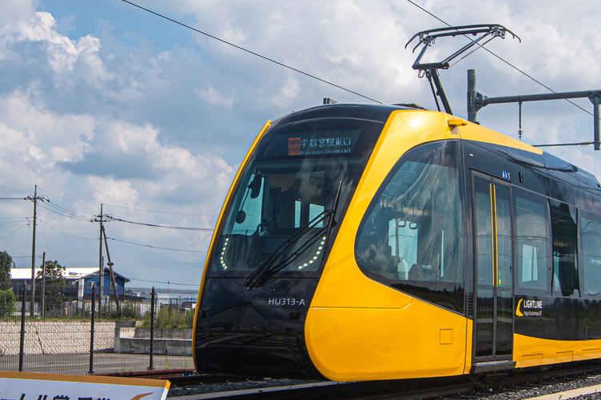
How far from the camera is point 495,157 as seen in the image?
12.8 metres

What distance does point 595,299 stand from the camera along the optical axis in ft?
52.3

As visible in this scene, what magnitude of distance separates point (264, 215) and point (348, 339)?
194 cm

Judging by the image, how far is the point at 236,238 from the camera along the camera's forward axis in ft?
35.7

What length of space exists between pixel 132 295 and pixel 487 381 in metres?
21.7

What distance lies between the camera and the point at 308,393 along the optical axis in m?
12.2

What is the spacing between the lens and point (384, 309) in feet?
33.8

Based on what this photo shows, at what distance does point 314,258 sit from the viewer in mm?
10091

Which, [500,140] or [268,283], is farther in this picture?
[500,140]

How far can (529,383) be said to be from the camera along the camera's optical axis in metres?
15.0

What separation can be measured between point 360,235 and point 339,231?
0.30m

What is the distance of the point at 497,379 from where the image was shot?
14.8 m

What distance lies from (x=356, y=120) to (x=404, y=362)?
3.10m

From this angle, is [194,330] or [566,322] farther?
[566,322]

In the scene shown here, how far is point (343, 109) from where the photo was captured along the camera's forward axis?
11.4 meters

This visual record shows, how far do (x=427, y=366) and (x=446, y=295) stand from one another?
955 millimetres

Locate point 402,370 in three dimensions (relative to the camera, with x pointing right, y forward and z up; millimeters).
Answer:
(1239, 10564, -2075)

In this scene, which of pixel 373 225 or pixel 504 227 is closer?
pixel 373 225

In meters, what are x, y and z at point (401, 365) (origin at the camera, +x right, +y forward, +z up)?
(1.22, 10.52, -2.00)

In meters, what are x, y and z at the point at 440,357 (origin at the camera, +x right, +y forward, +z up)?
(1.78, 11.00, -1.99)

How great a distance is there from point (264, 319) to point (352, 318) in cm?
101
